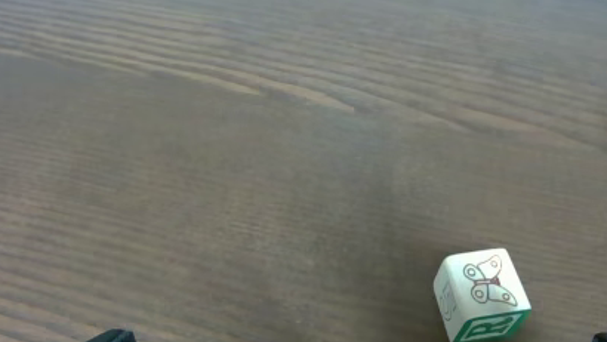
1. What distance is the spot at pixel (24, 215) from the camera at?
I'd say 0.260 m.
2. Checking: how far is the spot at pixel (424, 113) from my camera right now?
Approximately 0.309 m.
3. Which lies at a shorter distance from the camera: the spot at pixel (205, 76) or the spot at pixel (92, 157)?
The spot at pixel (92, 157), I think.
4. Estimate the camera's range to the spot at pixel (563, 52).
Somewhere near 0.354 m.
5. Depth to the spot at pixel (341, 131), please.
Approximately 0.298 m.
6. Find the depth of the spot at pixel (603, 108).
Approximately 0.312 m.
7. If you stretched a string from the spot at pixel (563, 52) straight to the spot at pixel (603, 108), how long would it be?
0.064 m or so.
